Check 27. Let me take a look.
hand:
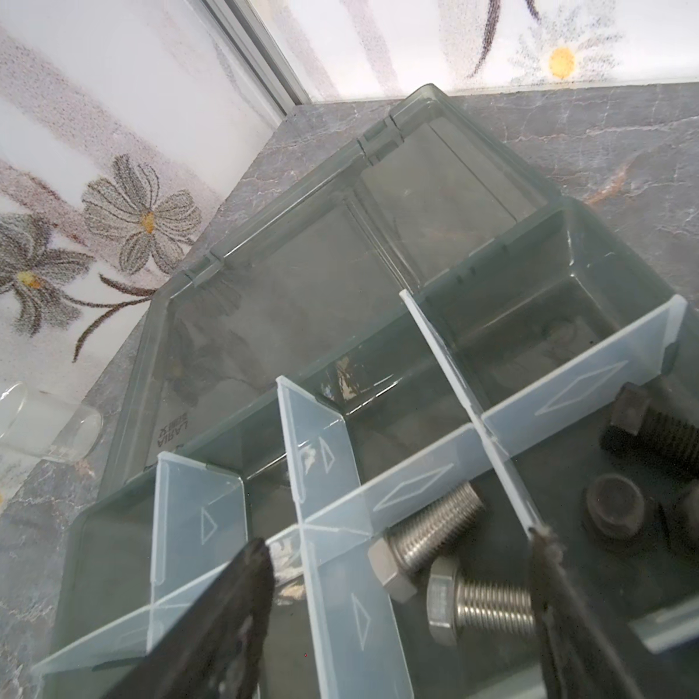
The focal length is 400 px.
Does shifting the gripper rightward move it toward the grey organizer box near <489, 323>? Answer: yes
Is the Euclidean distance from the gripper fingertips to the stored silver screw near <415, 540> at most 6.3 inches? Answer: yes
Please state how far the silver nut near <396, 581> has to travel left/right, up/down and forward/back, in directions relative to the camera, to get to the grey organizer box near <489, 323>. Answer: 1.9 inches to the right / 3.7 inches up / 2.1 inches forward
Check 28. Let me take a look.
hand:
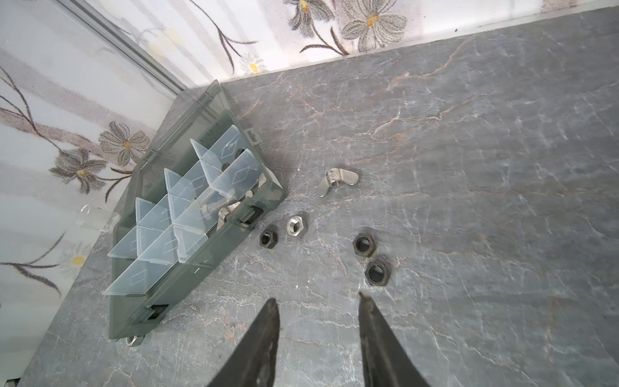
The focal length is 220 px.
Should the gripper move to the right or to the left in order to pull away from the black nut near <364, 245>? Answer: left
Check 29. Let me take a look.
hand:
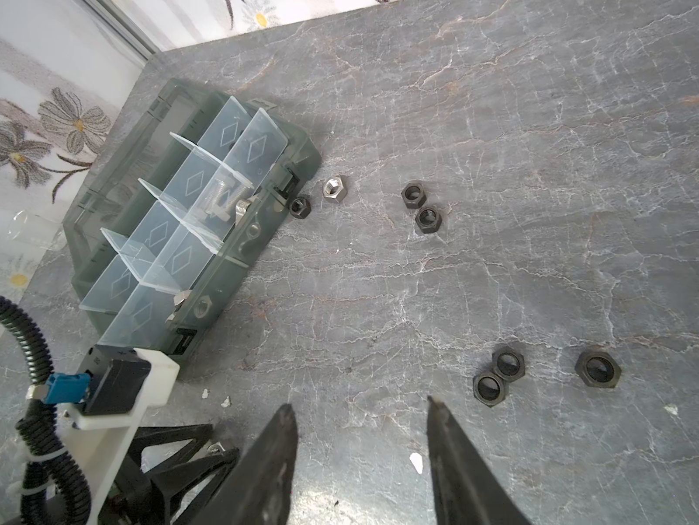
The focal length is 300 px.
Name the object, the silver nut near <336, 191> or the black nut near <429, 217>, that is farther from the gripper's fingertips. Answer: the silver nut
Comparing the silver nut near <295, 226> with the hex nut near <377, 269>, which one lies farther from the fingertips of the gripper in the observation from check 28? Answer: the silver nut
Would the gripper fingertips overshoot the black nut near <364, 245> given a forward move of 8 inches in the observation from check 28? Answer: yes
